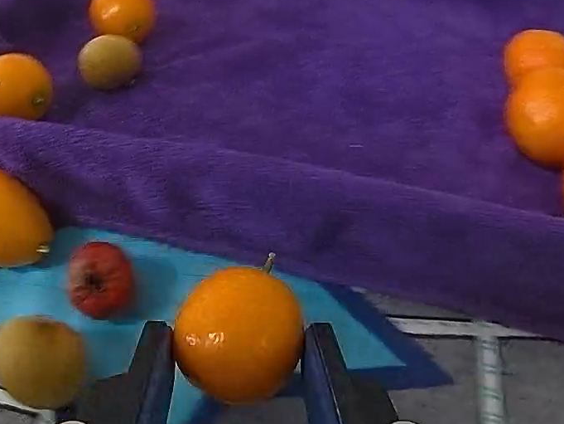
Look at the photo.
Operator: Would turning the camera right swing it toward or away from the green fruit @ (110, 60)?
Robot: Away from.
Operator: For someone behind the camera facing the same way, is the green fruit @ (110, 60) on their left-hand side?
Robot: Yes.
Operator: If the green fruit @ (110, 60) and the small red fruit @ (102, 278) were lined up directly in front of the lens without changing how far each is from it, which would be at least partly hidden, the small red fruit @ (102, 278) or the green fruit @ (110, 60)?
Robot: The green fruit.
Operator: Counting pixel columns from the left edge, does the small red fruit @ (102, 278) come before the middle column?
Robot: Yes.
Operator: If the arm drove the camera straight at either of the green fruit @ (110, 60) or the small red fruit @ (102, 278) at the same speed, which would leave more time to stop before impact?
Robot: The green fruit.
